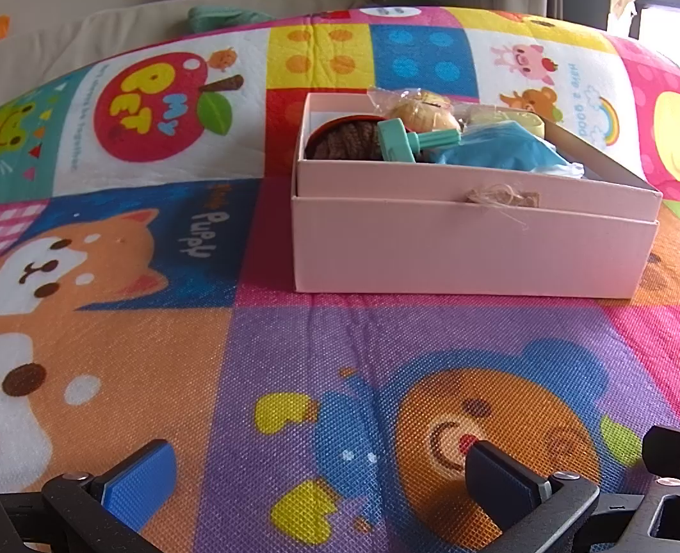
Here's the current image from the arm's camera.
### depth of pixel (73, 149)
Approximately 39.1 centimetres

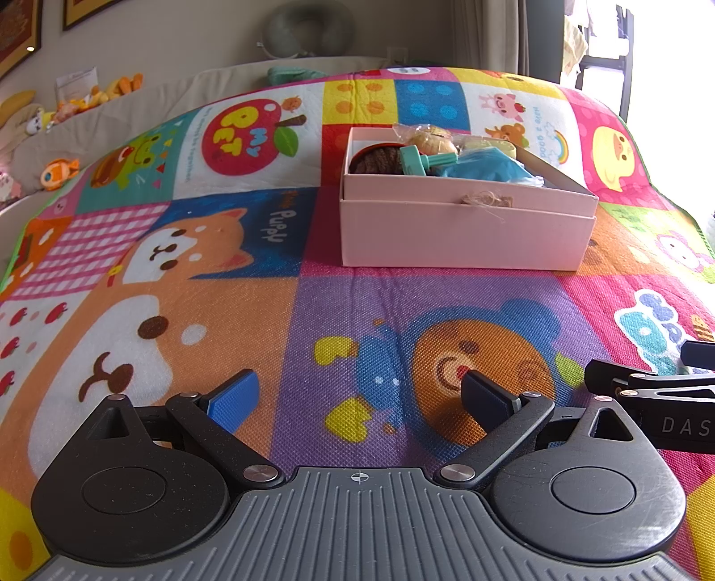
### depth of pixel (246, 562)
Approximately 3.7 centimetres

